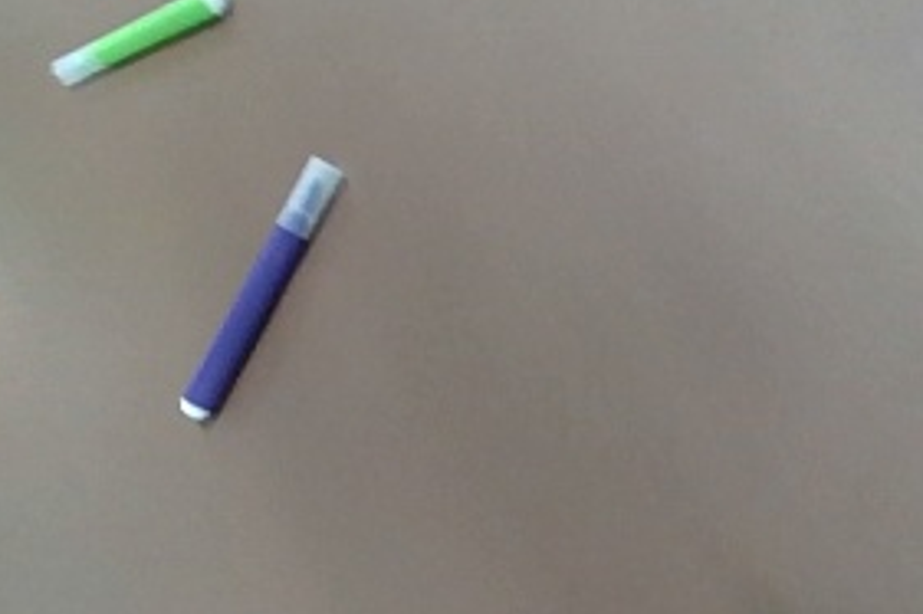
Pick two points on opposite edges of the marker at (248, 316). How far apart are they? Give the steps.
Real size: about 13.0 cm
Endpoints: (194, 417), (329, 165)
Apparent size = sqrt((329 - 194)^2 + (417 - 165)^2) = 286 px
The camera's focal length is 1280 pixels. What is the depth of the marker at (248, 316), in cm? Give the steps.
Depth = focal length * real size / apparent size = 1280 * 13.0 / 286 = 58.2 cm
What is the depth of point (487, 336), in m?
0.503
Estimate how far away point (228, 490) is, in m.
0.568
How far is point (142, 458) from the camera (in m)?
0.610
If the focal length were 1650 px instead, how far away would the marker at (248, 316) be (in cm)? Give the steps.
Depth = focal length * real size / apparent size = 1650 * 13.0 / 286 = 75.0 cm
